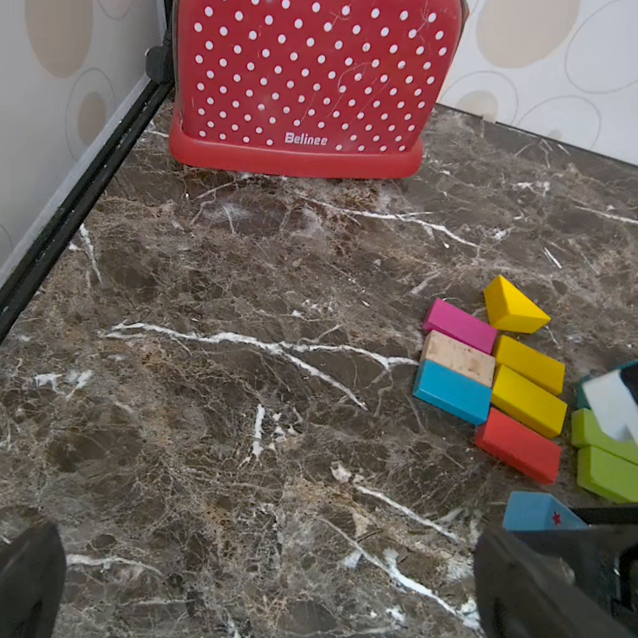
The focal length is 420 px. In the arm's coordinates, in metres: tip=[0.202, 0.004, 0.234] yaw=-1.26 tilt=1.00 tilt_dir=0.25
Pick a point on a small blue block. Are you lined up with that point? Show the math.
Small blue block: at (445, 388)
Where the gripper would land if it went straight down: (232, 564)
Offset right in the picture: about 0.175 m
Offset up in the picture: about 0.121 m
Picture right, in the arm's axes = (cos(yaw), sin(yaw)) = (cos(-1.26), sin(-1.26)) = (0.306, -0.952)
Picture up, in the arm's axes = (-sin(yaw), cos(yaw)) = (0.952, 0.306)
Move = offset right * picture right + offset up * picture up = 0.175 * (0.306, -0.952) + 0.121 * (0.952, 0.306) = (0.169, -0.130) m
Goal = tip + move = (0.202, 0.004) + (0.169, -0.130) = (0.371, -0.126) m
Distance to move = sqrt(0.169^2 + (-0.130)^2) = 0.213 m
Lined up (within 0.02 m)? 0.213 >= 0.02, so no
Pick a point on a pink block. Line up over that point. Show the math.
Pink block: at (449, 319)
Where the gripper would land if it went straight down: (232, 564)
Offset right in the picture: about 0.193 m
Offset up in the picture: about 0.185 m
Picture right, in the arm's axes = (cos(yaw), sin(yaw)) = (cos(-1.26), sin(-1.26)) = (0.306, -0.952)
Picture up, in the arm's axes = (-sin(yaw), cos(yaw)) = (0.952, 0.306)
Move = offset right * picture right + offset up * picture up = 0.193 * (0.306, -0.952) + 0.185 * (0.952, 0.306) = (0.235, -0.127) m
Goal = tip + move = (0.202, 0.004) + (0.235, -0.127) = (0.437, -0.123) m
Distance to move = sqrt(0.235^2 + (-0.127)^2) = 0.267 m
Lined up already (within 0.02 m)? 0.267 >= 0.02, so no
